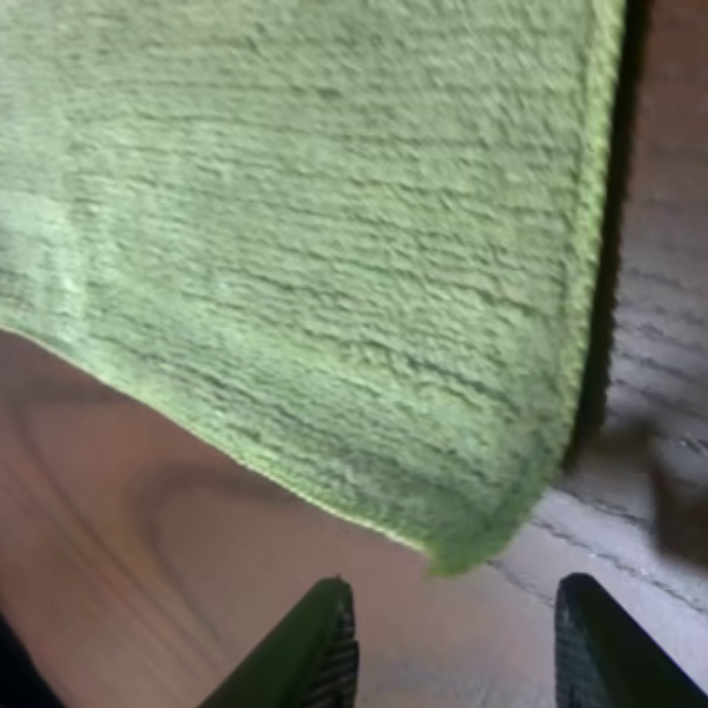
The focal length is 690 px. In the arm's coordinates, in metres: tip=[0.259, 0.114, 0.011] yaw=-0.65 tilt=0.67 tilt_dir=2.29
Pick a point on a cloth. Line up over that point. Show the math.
Cloth: at (256, 193)
Spot straight below the gripper: (546, 547)
Offset right in the image ≈ -0.069 m
Offset up in the image ≈ 0.056 m
Image right, in the arm's axes = (cos(yaw), sin(yaw)) = (cos(-0.65), sin(-0.65)) = (0.796, -0.605)
Image up, in the arm's axes = (-sin(yaw), cos(yaw)) = (0.605, 0.796)
Move = offset right × image right + offset up × image up = -0.069 × (0.796, -0.605) + 0.056 × (0.605, 0.796) = (-0.021, 0.086) m
New position = tip + move = (0.259, 0.114) + (-0.021, 0.086) = (0.238, 0.200) m
Distance to move = √((-0.021)² + 0.086²) = 0.089 m
Lined up to begin with (within 0.02 m)? 0.089 ≥ 0.02, so no
